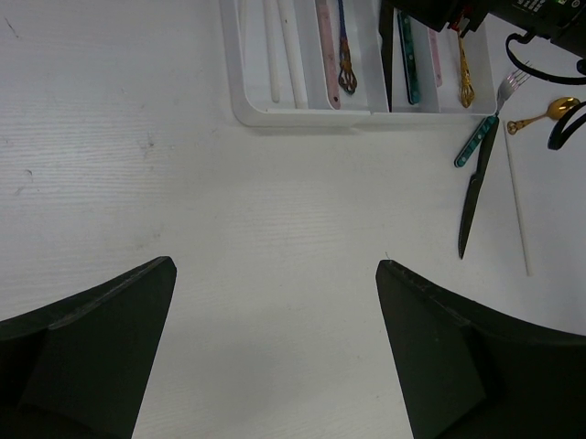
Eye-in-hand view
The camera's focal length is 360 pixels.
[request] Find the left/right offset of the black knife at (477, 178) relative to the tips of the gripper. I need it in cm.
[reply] right 26.1
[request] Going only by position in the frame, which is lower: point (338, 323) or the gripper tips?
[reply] point (338, 323)
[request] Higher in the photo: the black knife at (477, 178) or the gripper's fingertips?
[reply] the black knife at (477, 178)
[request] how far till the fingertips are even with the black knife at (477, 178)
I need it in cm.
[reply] 27.7
